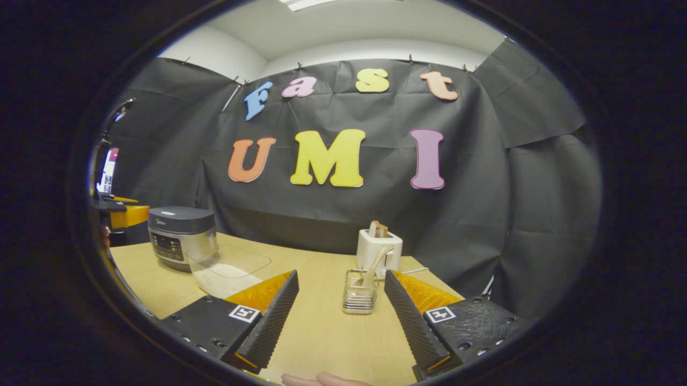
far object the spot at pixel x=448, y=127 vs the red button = not in the image
the spot at pixel x=394, y=335 depth value (centimeters) = 24.9
